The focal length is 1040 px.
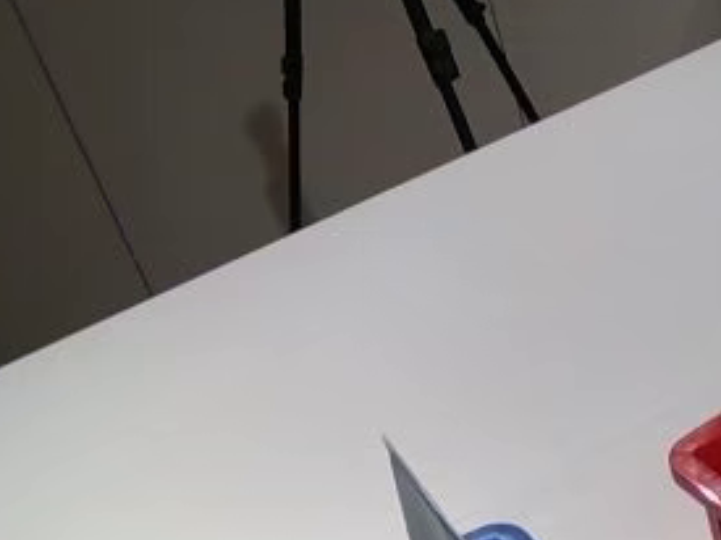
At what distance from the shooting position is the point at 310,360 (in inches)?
25.94

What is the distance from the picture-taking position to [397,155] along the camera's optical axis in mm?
1753

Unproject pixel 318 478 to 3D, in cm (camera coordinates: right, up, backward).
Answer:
(-2.3, -11.3, -54.8)

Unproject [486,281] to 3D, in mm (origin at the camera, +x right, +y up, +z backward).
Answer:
(81, -9, -669)

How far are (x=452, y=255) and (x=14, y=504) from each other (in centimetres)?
33.1

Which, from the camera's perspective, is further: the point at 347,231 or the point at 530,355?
the point at 347,231

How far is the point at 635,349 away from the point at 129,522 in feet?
0.969

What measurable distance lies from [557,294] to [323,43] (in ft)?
3.612

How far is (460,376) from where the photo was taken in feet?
1.924

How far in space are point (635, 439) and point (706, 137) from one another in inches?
12.93

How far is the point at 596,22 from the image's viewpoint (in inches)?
76.17

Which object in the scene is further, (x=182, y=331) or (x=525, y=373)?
(x=182, y=331)

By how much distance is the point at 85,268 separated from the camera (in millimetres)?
1612

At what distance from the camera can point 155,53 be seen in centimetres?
154.8

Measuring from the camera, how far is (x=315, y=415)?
1.975 feet

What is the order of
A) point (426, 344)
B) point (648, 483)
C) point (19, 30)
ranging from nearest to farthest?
point (648, 483) → point (426, 344) → point (19, 30)

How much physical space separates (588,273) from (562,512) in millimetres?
212

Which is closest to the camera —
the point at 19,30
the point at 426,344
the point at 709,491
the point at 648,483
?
the point at 709,491

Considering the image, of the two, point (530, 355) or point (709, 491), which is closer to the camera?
point (709, 491)

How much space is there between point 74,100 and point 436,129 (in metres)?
0.596

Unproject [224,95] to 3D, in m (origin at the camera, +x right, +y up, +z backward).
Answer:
(-0.209, 0.265, -1.606)

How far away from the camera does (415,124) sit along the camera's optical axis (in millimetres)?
1747

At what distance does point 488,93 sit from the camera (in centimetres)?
184.6
